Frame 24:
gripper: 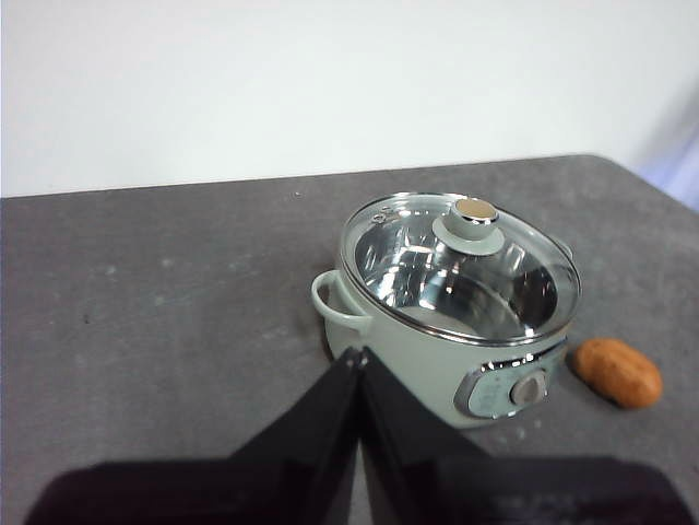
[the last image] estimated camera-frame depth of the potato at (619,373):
537 mm
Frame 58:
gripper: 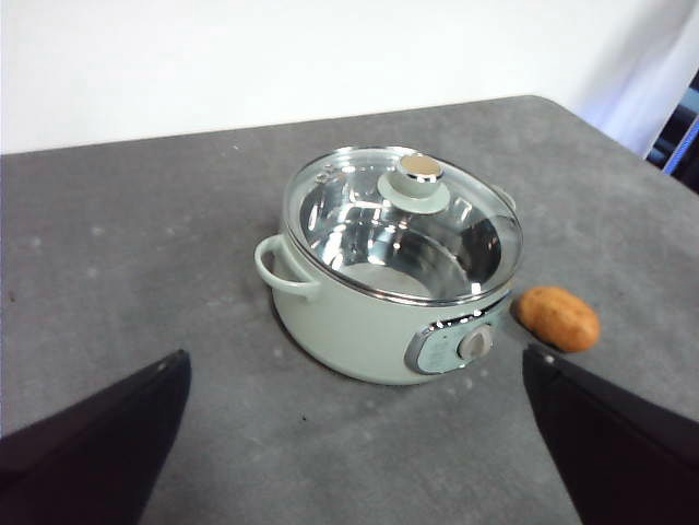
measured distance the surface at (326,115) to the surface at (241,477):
658 mm
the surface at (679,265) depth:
737 mm
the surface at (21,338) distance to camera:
470 mm
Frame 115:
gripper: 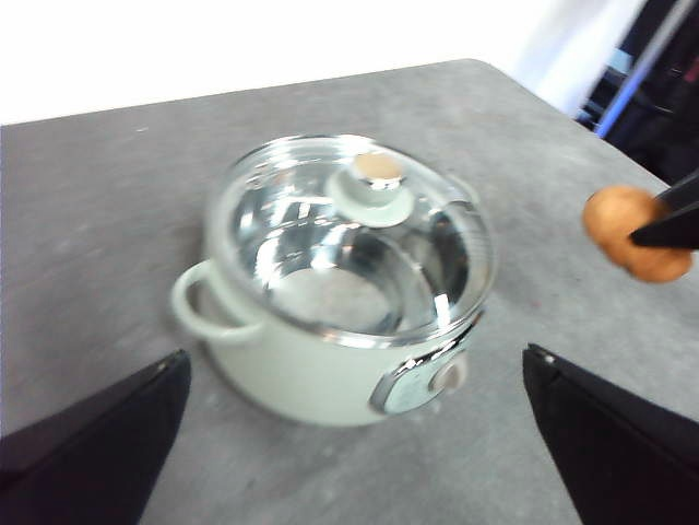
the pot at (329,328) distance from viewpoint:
335 mm
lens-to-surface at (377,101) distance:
854 mm
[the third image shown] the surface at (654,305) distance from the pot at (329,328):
501 mm
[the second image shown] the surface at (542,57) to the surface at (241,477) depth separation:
665 mm
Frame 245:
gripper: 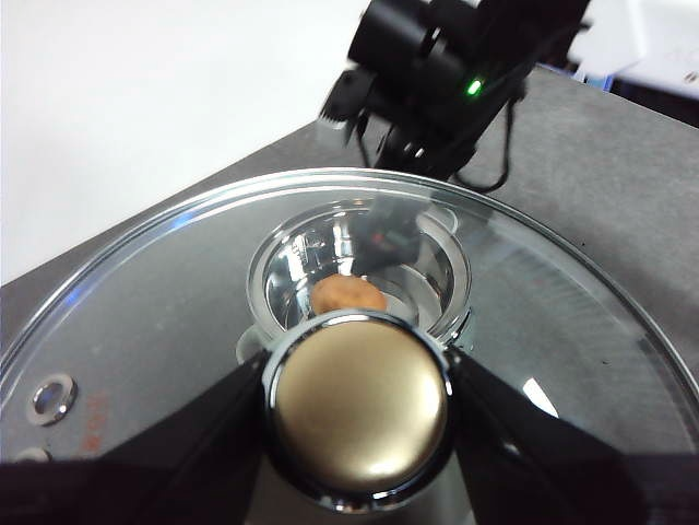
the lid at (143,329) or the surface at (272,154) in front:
the lid at (143,329)
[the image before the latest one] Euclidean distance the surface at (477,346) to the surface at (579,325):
144 mm
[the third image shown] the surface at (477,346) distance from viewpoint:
530 mm
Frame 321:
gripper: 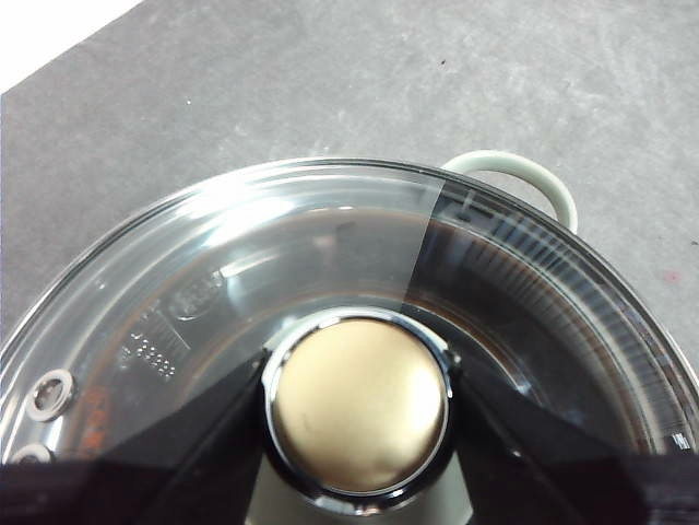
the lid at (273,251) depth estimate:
202 mm
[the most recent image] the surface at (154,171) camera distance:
387 mm
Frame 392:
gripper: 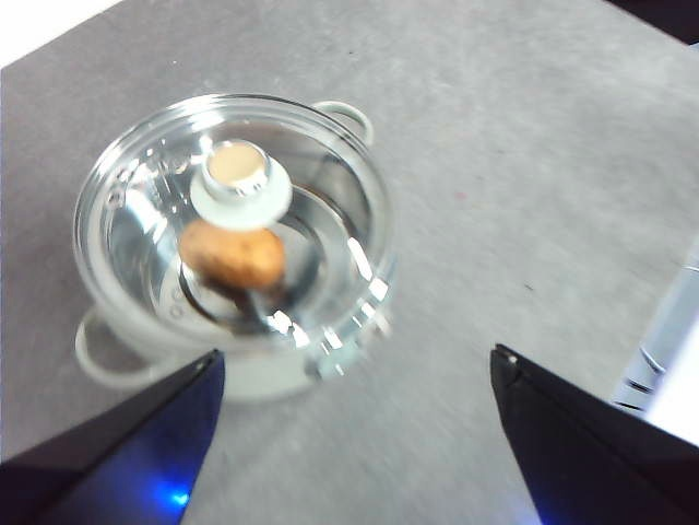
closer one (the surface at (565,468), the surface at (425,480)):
the surface at (565,468)
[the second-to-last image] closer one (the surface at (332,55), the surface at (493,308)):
the surface at (493,308)
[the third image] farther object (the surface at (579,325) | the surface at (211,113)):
the surface at (211,113)
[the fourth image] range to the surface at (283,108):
889 mm
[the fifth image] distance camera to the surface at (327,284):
210 mm
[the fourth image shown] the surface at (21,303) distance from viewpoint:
701 mm
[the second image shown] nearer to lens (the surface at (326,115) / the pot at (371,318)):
the pot at (371,318)
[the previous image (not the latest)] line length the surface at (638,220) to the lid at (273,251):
296 mm
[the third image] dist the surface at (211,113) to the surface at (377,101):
287 mm
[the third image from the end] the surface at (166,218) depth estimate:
200 mm
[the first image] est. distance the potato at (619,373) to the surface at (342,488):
524 mm
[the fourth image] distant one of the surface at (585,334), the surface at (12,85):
the surface at (12,85)
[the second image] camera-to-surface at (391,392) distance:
498 mm
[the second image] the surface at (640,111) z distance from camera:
1452 mm
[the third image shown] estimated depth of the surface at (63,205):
540 mm
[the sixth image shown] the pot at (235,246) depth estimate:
405 mm
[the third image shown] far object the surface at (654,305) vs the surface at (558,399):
the surface at (654,305)
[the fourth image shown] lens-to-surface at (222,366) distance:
191 mm
